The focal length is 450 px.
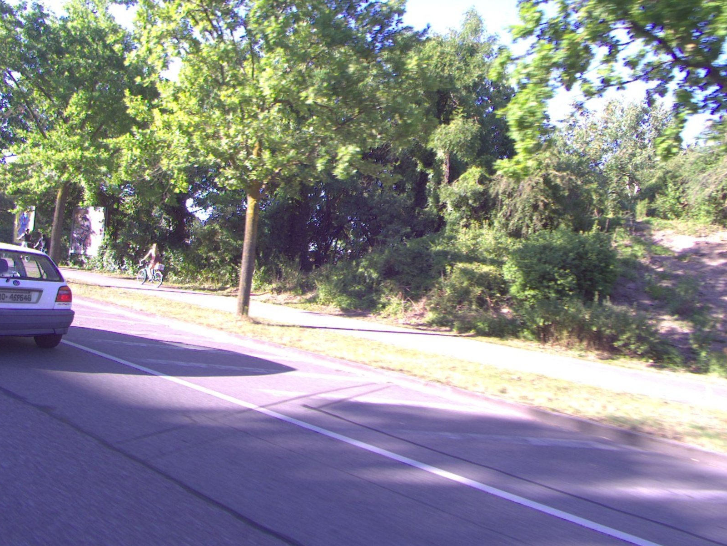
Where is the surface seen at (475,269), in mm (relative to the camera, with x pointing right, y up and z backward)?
(4053, 138, -16318)

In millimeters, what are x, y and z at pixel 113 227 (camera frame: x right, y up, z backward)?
(-15841, 2777, -28496)

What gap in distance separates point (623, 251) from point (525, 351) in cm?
850

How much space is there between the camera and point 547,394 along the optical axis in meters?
7.40

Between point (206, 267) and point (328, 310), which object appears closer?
point (328, 310)

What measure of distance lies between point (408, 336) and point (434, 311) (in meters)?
3.31

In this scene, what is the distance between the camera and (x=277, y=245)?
2175cm

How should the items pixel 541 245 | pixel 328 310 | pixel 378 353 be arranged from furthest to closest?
pixel 328 310 > pixel 541 245 > pixel 378 353

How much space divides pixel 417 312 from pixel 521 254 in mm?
3985

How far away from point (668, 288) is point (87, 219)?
3013cm

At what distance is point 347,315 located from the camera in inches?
615

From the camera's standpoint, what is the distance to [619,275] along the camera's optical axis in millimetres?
16032

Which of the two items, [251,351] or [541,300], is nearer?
[251,351]

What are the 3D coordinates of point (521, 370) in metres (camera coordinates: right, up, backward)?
(3.26, -1.92, -9.18)

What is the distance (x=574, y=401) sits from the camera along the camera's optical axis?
23.0 ft

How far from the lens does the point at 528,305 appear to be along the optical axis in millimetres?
14529

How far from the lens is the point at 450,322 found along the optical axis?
14574mm

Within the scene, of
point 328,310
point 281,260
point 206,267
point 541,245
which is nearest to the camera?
point 541,245

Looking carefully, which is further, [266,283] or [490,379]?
[266,283]

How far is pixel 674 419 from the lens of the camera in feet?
21.1

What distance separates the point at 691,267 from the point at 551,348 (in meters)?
7.75

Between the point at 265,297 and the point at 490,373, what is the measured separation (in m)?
11.6

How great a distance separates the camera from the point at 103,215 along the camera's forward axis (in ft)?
88.0
